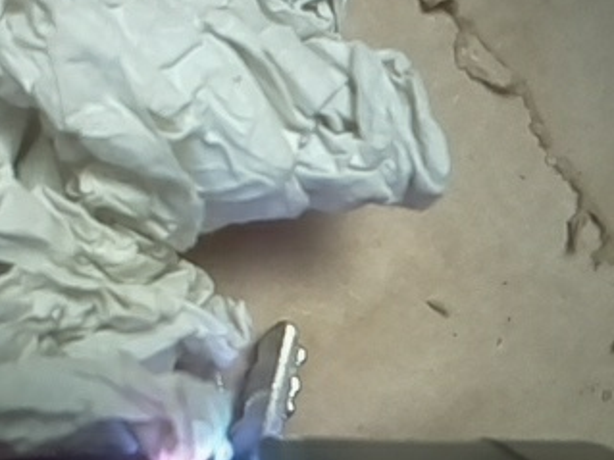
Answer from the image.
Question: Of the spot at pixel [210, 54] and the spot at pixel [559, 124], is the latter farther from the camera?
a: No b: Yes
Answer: b

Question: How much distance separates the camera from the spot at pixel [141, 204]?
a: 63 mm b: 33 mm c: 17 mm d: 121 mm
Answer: a

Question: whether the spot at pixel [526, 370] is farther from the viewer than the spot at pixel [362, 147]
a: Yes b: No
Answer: a

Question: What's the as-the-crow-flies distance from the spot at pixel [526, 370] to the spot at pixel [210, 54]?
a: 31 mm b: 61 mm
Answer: b

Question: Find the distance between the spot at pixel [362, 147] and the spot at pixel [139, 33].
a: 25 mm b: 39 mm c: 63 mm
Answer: a

